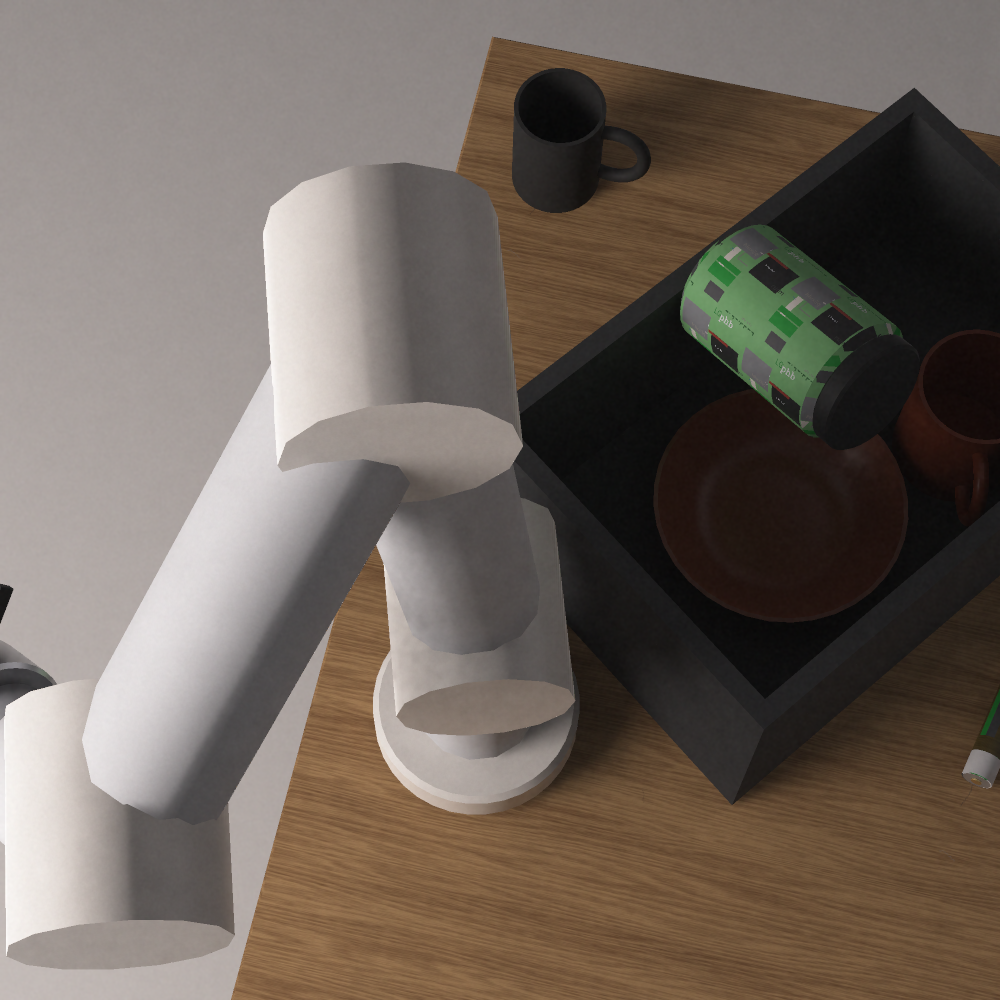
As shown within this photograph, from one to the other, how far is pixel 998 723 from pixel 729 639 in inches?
7.28

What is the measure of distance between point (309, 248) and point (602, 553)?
457 millimetres

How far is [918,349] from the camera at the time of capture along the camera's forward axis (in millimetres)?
1565

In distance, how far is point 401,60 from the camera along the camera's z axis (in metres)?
2.558

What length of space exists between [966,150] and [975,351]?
13.9cm

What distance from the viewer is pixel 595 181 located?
159.9 cm

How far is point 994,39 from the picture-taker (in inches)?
101.56

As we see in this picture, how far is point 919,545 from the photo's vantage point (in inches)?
59.30

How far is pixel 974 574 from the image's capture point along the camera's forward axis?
1.407 metres

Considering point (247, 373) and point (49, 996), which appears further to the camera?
point (247, 373)

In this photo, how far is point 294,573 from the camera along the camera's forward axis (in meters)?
0.934

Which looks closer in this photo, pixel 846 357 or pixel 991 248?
pixel 846 357

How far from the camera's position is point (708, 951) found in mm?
1399

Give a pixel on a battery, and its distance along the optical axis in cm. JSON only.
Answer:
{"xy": [986, 749], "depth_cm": 143.2}

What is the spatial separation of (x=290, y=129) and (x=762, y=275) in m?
1.263

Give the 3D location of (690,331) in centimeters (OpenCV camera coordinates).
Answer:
(12.2, -10.8, 140.3)

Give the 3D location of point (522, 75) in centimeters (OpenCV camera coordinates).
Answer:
(1.7, -32.1, 165.5)

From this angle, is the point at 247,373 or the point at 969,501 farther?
the point at 247,373

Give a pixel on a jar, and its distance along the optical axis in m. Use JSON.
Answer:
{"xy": [799, 337], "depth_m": 1.331}
